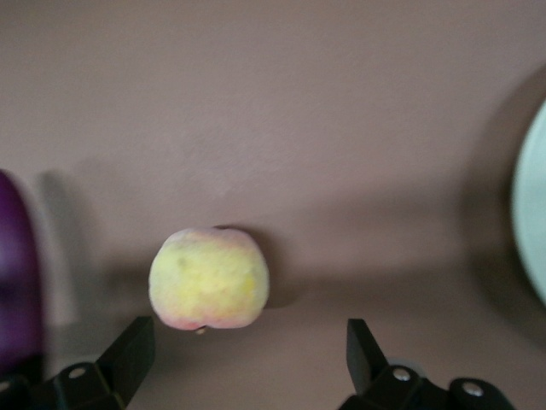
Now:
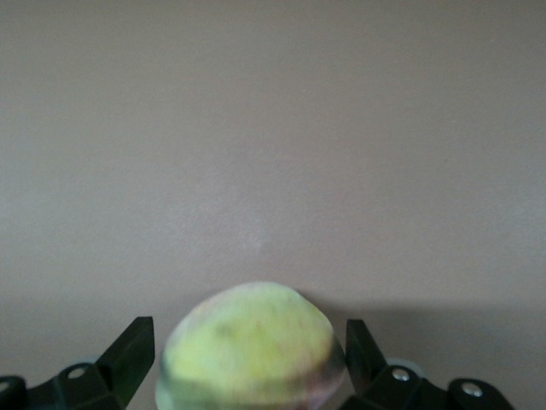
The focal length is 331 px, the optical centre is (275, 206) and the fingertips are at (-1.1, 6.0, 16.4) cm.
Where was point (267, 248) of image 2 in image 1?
[229, 195]
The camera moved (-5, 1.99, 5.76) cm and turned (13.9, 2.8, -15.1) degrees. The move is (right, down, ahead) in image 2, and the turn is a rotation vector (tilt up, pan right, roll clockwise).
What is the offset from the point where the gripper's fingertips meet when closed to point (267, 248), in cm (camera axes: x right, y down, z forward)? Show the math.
In image 1: (229, 195)
Lens distortion: small
Corrected for the turn = (229, 195) rotated by (-13.9, -2.8, 15.1) degrees = (205, 261)
Parallax in x = 205 - 267 = -62 px
Pixels from centre = 205 - 275 = -70 px
Depth = (focal length · move right - pixels from centre · move ahead) / parallax = (331 · (-5) - (-70) · 5.76) / (-62) = (-1655 - (-403.2)) / (-62) = -1251.8 / (-62) = 20.2 cm
Right of the camera = (x - centre x) · depth / focal length = (267 - 275) · 20.2 / 331 = -0.5 cm
Down from the camera = (y - centre y) · depth / focal length = (248 - 206) · 20.2 / 331 = 2.6 cm
Offset = (right, down, depth) - fingertips = (-0.5, 2.6, 20.2) - (-1.1, 6.0, 16.4) = (0.6, -3.4, 3.8) cm
Would the fingertips close on that exact spot? no
